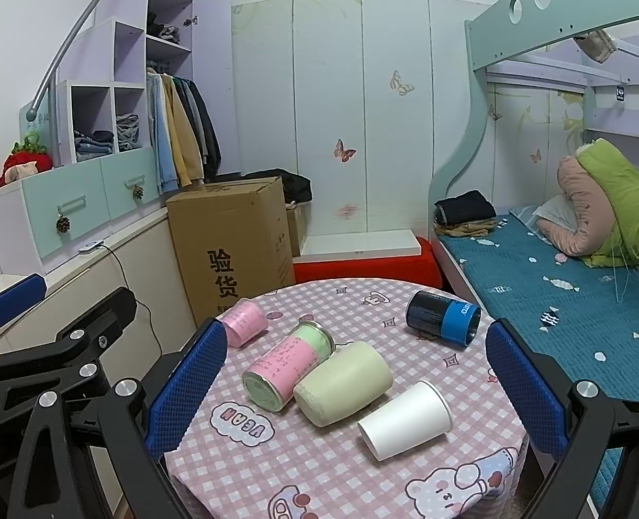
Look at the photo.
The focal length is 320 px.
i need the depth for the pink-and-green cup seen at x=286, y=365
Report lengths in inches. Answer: Around 15.9 inches
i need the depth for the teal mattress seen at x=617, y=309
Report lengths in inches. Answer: Around 31.1 inches
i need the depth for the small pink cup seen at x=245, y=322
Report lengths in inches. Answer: Around 21.0 inches
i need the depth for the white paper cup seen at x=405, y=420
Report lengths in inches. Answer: Around 11.9 inches
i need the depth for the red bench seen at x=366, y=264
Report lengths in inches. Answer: Around 63.7 inches
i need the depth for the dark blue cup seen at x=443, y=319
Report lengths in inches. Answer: Around 18.4 inches
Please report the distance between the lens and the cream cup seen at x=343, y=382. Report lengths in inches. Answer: Around 14.2 inches
